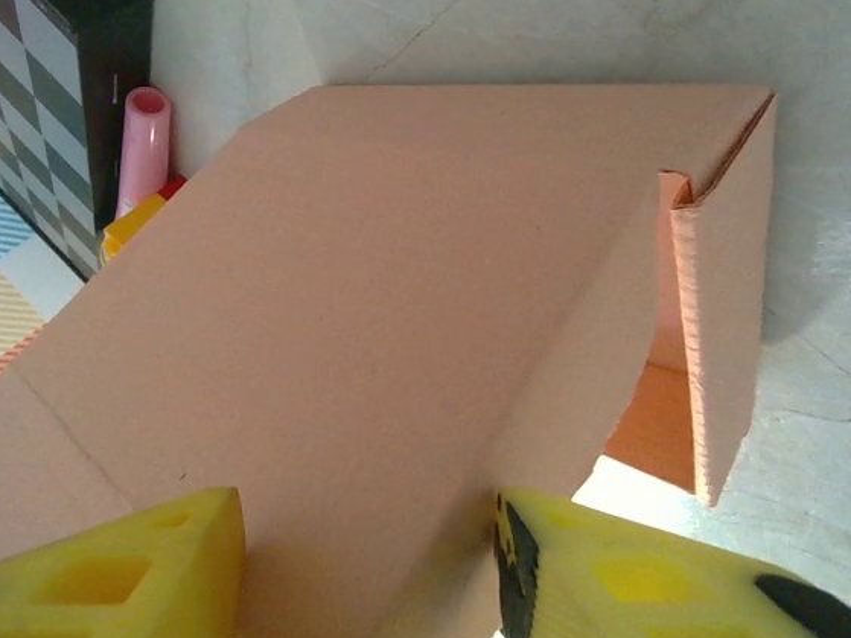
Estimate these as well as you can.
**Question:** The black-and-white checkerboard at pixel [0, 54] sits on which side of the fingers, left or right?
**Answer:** Left.

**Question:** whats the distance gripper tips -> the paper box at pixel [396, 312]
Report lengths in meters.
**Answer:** Around 0.040 m.

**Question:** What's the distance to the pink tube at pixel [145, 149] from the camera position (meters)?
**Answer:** Around 0.320 m.

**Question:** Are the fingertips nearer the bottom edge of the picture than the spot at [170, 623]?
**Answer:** No.

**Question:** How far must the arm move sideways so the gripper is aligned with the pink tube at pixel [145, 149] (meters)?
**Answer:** Left 0.116 m.

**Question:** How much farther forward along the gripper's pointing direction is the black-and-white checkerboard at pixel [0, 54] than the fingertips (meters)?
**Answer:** Around 0.264 m.

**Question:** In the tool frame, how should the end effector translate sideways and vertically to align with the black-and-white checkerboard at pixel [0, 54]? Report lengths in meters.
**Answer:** Left 0.189 m and up 0.048 m.

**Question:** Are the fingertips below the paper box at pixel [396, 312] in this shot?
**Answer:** Yes.

